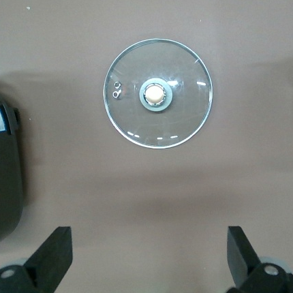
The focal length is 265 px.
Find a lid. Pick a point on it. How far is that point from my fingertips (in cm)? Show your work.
Where the fingertips would meet: at (150, 232), depth ~ 16.4 cm
Lid: at (178, 112), depth ~ 59.0 cm
Forward = object depth - fingertip depth = 59.0 - 16.4 = 42.6 cm
Right of the fingertips ~ 3.7 cm
Down from the fingertips ~ -10.6 cm
Straight-line distance = sqrt(forward**2 + right**2 + down**2) = sqrt(42.6**2 + 3.7**2 + (-10.6)**2) = 44.1 cm
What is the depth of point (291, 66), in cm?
56.9
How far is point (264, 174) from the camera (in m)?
0.595
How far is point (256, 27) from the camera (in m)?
0.564
